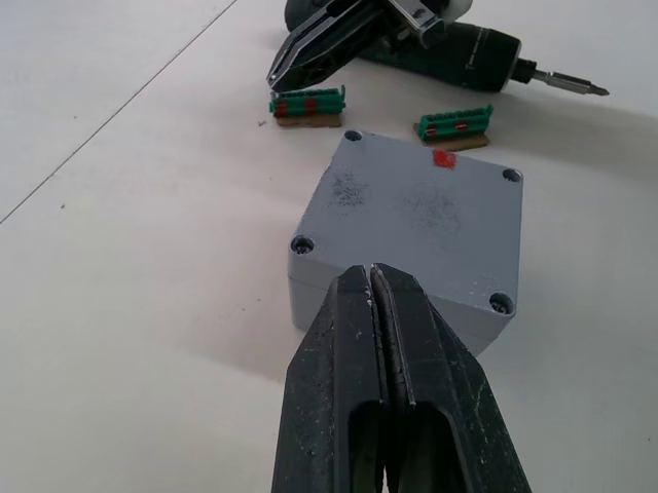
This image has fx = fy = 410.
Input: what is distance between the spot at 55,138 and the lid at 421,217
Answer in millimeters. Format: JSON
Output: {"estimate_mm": 208}
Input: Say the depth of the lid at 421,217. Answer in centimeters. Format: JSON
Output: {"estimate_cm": 14}
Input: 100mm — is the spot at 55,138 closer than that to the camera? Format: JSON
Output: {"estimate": false}
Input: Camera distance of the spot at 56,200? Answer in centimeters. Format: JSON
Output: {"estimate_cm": 19}
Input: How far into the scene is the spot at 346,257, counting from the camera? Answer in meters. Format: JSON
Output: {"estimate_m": 0.12}
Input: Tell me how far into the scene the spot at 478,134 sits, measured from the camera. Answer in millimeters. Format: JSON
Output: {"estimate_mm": 236}
